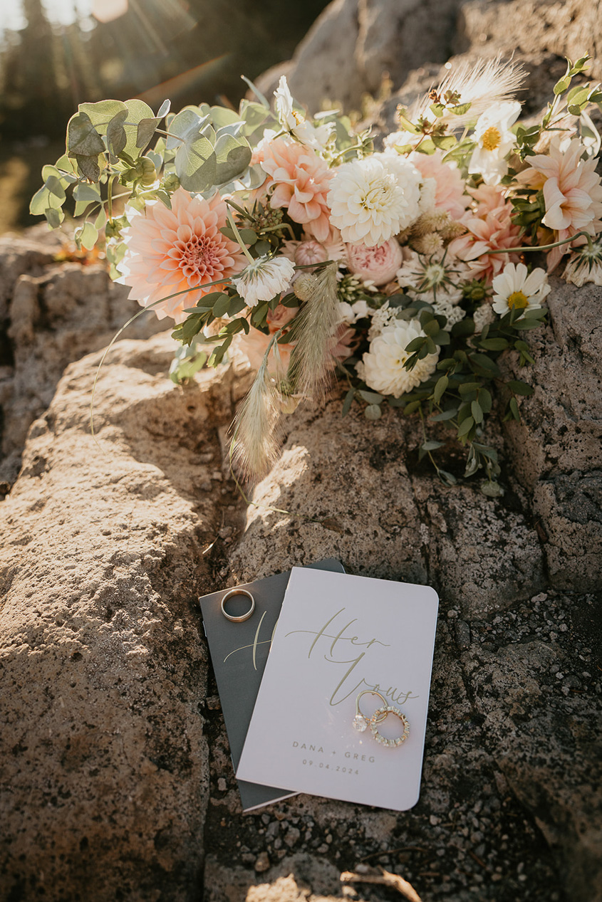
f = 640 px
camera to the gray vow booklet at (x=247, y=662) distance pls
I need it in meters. 0.395 meters.
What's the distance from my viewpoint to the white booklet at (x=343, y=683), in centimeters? About 38.2 centimeters from the camera.
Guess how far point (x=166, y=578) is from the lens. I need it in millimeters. I'd say 426 millimeters.
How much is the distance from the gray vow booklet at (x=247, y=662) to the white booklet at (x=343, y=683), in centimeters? About 6.0 centimeters.
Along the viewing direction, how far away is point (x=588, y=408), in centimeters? About 42.8 centimeters.
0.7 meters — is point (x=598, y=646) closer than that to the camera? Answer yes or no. yes
